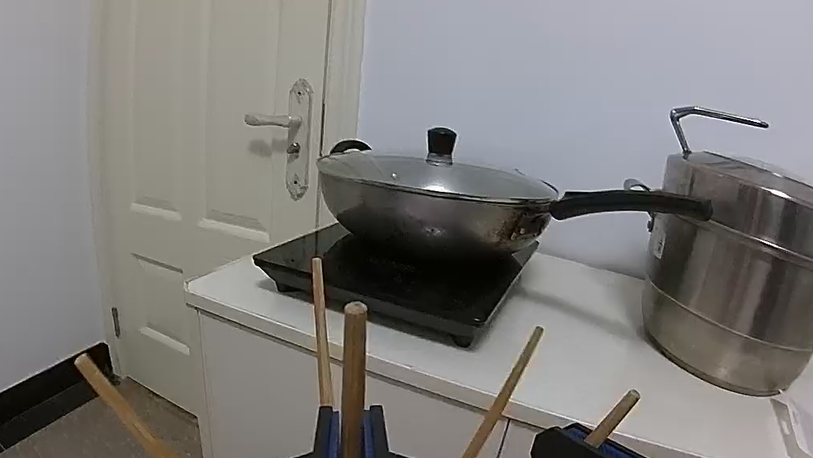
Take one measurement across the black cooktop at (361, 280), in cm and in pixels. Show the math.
True size ≈ 28.2 cm
Edge pixels: (254, 264), (504, 303)
Size in pixels = √((504 - 254)² + (303 - 264)²) = 253 px
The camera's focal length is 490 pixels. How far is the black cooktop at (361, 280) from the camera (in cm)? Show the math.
Distance from the camera = focal length · true size / size in pixels = 490 · 28.2 / 253 = 54.6 cm
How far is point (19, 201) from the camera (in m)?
1.237
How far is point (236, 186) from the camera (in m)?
1.131
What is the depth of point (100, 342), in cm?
165.5
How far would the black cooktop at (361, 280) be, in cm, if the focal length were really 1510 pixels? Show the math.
Distance from the camera = focal length · true size / size in pixels = 1510 · 28.2 / 253 = 168.3 cm
